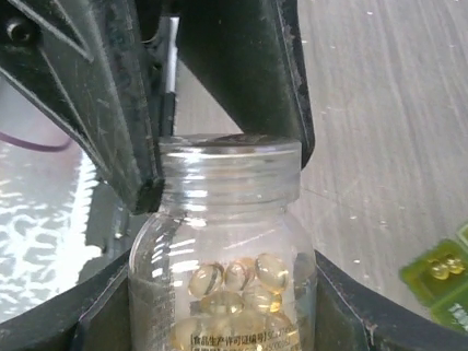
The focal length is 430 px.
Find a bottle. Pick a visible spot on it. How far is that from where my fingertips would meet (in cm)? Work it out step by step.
Where the fingertips would meet: at (224, 255), depth ≈ 14.9 cm
Bottle: at (222, 265), depth ≈ 9.8 cm
Forward = object depth - fingertip depth = 9.8 - 14.9 = -5.1 cm
Right of the fingertips ≈ 0.0 cm
Down from the fingertips ≈ -0.4 cm
Distance = √(forward² + right² + down²) = √((-5.1)² + 0.0² + (-0.4)²) = 5.1 cm
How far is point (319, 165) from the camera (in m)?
0.359
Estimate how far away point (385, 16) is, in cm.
38.7
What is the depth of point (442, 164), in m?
0.309
